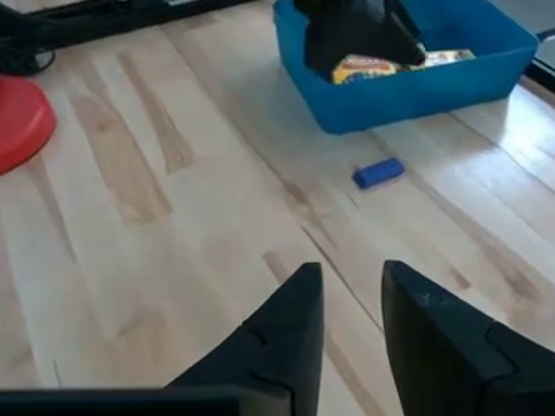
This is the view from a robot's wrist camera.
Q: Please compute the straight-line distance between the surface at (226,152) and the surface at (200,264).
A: Around 136 mm.
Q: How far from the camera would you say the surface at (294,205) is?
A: Around 440 mm.
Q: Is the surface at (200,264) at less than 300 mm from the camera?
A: No.
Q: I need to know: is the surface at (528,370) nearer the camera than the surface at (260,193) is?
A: Yes.
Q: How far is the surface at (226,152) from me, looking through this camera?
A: Around 491 mm.
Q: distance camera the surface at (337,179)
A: Around 461 mm.
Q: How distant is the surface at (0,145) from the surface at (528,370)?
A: Around 513 mm.
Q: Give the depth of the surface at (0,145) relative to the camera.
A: Around 476 mm.
